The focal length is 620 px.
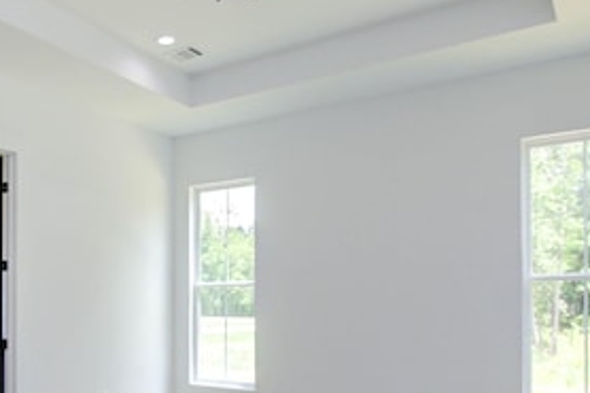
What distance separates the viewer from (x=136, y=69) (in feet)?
16.5

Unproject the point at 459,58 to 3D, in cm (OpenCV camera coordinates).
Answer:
(109, -94, 505)

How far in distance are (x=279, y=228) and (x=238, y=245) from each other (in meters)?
0.52

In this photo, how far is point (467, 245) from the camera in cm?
527

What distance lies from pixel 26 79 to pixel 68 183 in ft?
3.10

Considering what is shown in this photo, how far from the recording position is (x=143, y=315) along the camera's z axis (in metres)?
5.87

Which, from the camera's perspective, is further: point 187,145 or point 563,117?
point 187,145

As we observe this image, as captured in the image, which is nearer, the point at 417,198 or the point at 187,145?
the point at 417,198

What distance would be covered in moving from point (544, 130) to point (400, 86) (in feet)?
3.59

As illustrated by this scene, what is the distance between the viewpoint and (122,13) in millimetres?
4430

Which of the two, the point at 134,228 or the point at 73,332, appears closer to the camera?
the point at 73,332

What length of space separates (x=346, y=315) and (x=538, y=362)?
144cm

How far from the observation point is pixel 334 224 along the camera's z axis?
227 inches

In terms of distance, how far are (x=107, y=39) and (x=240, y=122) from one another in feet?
6.04

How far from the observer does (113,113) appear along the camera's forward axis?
569 cm

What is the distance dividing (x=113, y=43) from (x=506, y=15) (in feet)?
8.82

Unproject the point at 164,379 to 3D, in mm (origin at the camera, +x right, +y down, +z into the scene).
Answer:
(-1329, 1870, 6088)

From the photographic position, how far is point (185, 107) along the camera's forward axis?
5676 mm

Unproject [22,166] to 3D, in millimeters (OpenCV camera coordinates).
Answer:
(-2184, -264, 4719)

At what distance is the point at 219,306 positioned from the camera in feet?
20.5

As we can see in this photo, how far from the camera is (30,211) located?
15.6 feet
